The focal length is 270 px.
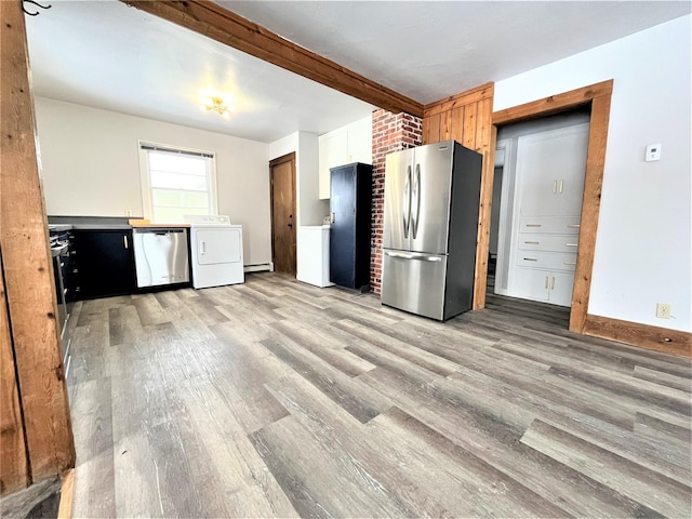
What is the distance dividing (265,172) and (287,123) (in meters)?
1.43

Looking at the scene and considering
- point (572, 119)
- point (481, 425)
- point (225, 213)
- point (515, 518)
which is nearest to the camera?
point (515, 518)

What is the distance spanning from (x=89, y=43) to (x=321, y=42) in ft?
6.58

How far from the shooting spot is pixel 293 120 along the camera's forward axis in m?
4.10

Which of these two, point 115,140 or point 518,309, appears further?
point 115,140

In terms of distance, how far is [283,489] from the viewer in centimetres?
100

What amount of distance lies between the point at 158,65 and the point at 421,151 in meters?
2.72

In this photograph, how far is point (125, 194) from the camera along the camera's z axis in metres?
4.04

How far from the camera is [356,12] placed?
1945 millimetres

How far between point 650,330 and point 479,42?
8.96ft

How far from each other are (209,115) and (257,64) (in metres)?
1.76

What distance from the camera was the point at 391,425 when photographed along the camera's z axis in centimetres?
133

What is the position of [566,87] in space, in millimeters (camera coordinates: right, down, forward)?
(2016, -1580, 2484)

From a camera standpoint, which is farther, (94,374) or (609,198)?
(609,198)

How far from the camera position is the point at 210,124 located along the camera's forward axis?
4344 mm

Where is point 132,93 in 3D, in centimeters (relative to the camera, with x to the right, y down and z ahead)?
(-258, -201, 328)

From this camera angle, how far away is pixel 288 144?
491 centimetres

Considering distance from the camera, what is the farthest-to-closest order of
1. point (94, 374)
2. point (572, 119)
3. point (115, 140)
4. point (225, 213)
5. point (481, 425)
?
point (225, 213) > point (115, 140) > point (572, 119) > point (94, 374) > point (481, 425)

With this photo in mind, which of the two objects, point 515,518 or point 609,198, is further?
point 609,198

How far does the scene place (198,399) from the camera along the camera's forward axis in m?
1.51

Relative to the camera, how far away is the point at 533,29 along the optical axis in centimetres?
209

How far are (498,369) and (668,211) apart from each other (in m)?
1.84

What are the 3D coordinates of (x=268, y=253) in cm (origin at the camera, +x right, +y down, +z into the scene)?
(-160, -12, 561)
